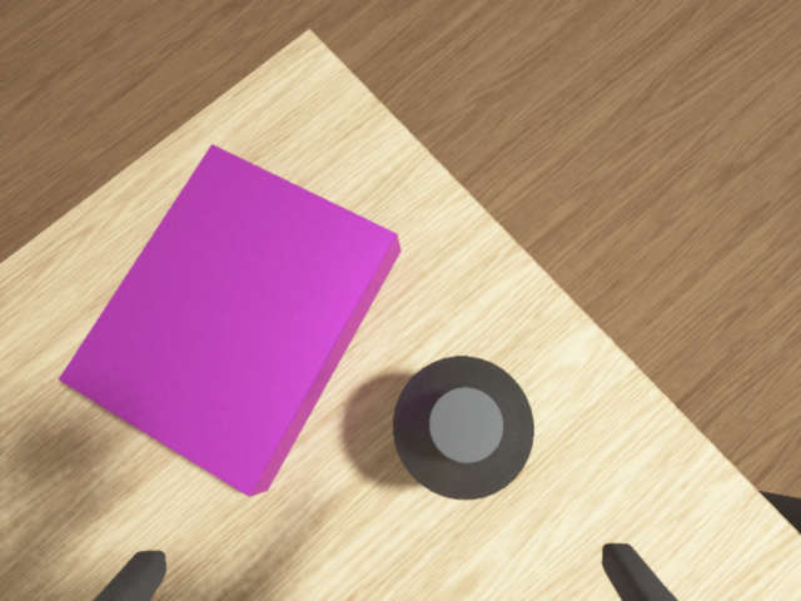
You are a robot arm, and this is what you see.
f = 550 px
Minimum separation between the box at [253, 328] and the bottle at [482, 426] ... 5.6 centimeters
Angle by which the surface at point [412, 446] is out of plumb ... 38°
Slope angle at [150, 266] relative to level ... 0°
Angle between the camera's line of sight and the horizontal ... 76°
